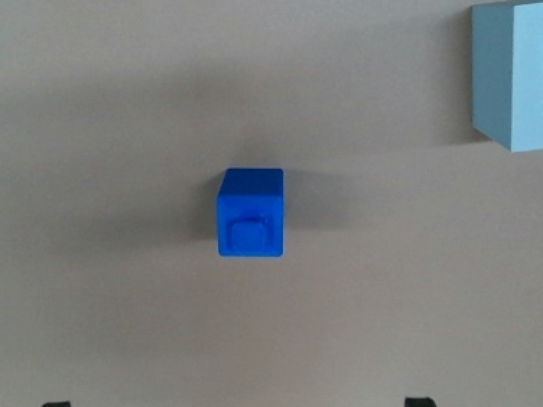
If I'm looking through this camera, how far away is the surface at x=308, y=250? (Unit: millimeters)
465 mm
Between the surface at x=308, y=250 and the surface at x=529, y=318, what's the distance? (Unit: millimeters)
205 mm
Looking at this photo, what's the depth of the surface at x=100, y=195? (Unit: millimeters)
452 mm
Along the viewing direction, how far away is the surface at x=217, y=373? (Unit: millimeters)
508 mm
I'd like the distance from the camera to the surface at x=249, y=273. (Unit: millimeters)
473 mm
How far into the scene is the surface at x=529, y=318, counting from the camera? (Unit: millimeters)
482 mm
What is the distance between the surface at x=100, y=195 and the surface at x=249, y=273, measured point to point? (Unit: millimeters)
138 mm
